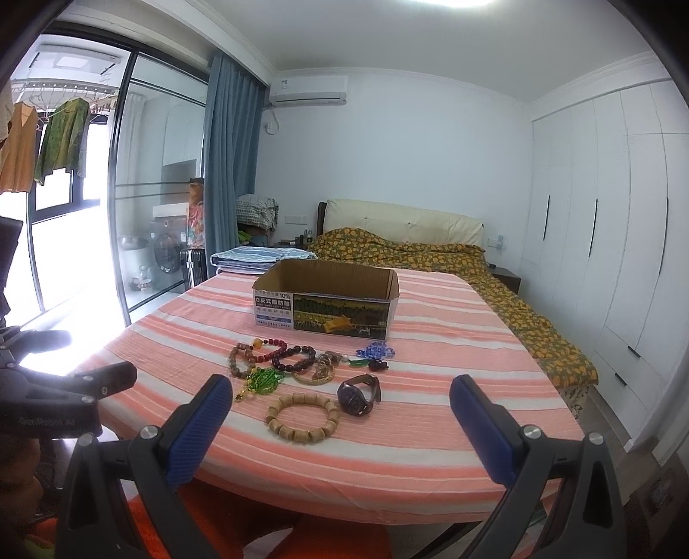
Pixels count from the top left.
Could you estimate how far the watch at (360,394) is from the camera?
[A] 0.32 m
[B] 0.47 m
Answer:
A
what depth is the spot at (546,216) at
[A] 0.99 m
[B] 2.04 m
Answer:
B
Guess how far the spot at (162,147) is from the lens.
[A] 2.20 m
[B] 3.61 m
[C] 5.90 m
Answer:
A
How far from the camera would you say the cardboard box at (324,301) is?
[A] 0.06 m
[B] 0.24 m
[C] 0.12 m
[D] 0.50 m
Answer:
D
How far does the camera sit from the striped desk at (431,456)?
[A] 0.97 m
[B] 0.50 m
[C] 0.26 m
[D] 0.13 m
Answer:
C
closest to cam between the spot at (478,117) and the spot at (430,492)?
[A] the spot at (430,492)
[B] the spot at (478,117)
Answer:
A
